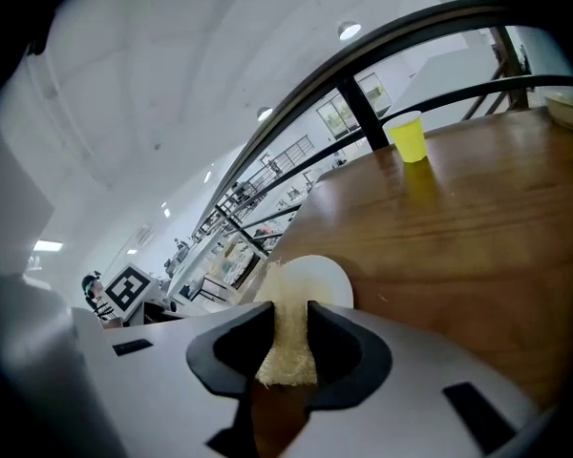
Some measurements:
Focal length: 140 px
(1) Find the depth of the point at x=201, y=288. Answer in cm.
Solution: 169.4
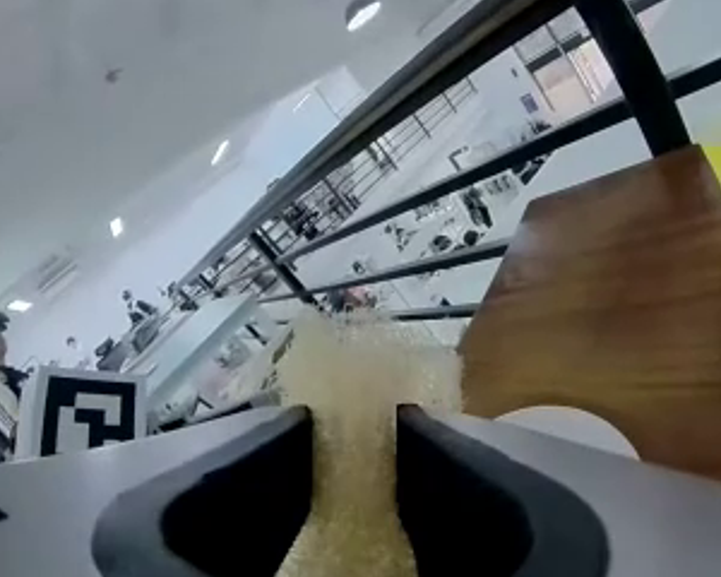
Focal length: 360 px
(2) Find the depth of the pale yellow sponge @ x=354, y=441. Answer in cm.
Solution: 11.3
